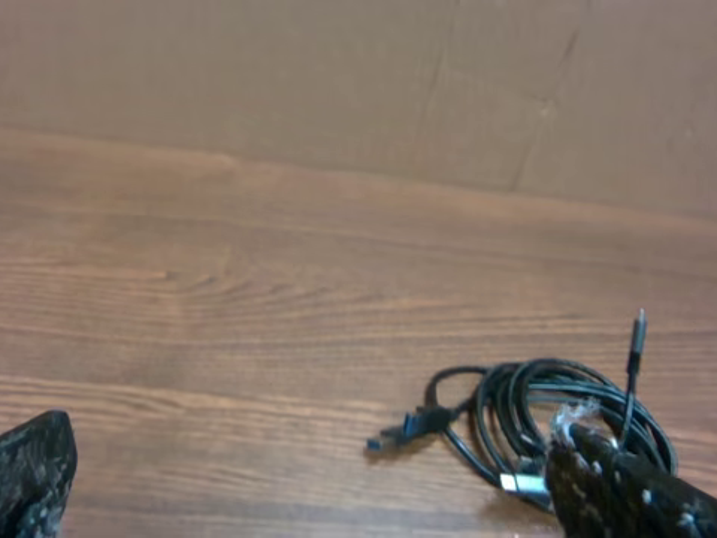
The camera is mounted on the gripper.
How far must the jaws travel forward to reach the level of the small plug at (424,423) (cm)? Roughly is fine.
=> about 15 cm
L/R offset to the small plug at (424,423) from the tips (cm)? Roughly is fine.
=> right 7 cm
